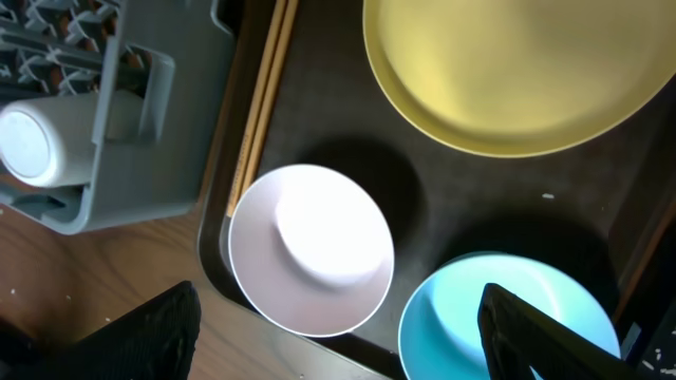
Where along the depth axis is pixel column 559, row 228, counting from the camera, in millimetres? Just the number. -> 226
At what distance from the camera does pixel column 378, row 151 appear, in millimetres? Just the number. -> 256
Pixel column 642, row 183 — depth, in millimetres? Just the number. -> 210
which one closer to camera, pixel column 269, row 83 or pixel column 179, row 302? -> pixel column 179, row 302
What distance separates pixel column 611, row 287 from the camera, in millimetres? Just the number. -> 220
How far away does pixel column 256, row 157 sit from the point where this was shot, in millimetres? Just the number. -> 280
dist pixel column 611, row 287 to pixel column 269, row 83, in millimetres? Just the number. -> 277
